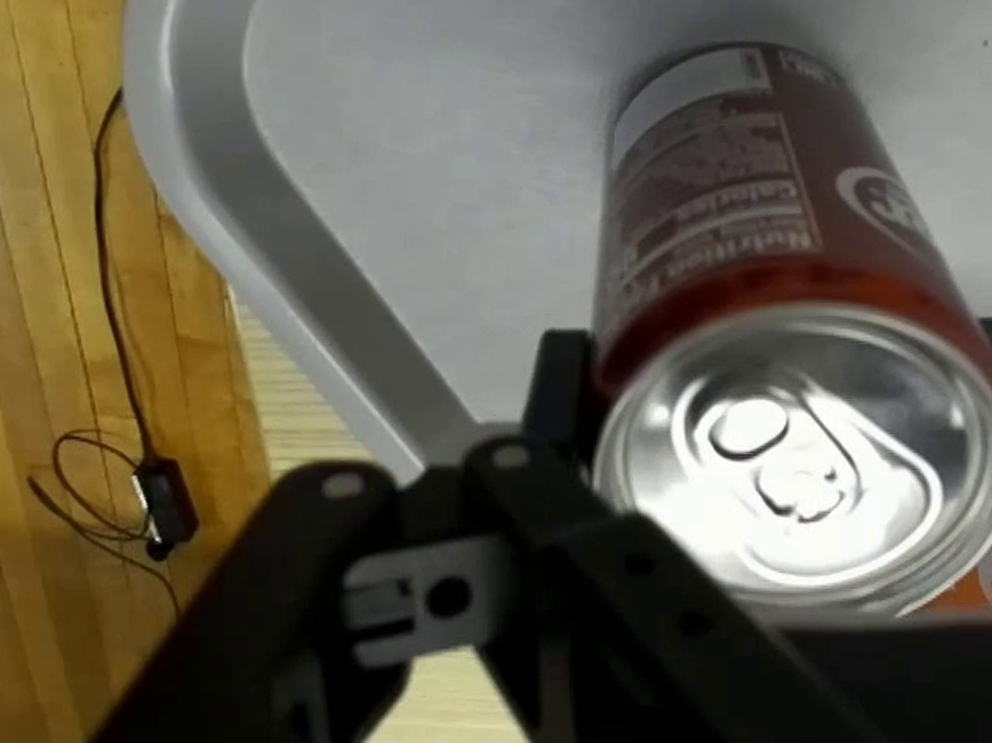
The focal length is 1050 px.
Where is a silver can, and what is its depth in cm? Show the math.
Location: (805, 443)
Edge pixels: (673, 343), (973, 566)
Apparent size = √((973 − 673)² + (566 − 343)²) = 374 px
True size ≈ 5.1 cm
Depth = focal length × true size ÷ apparent size = 1050 × 5.1 ÷ 374 = 14.3 cm
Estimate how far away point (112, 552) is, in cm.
131.8
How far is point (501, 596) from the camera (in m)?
0.120
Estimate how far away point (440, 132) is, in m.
0.228
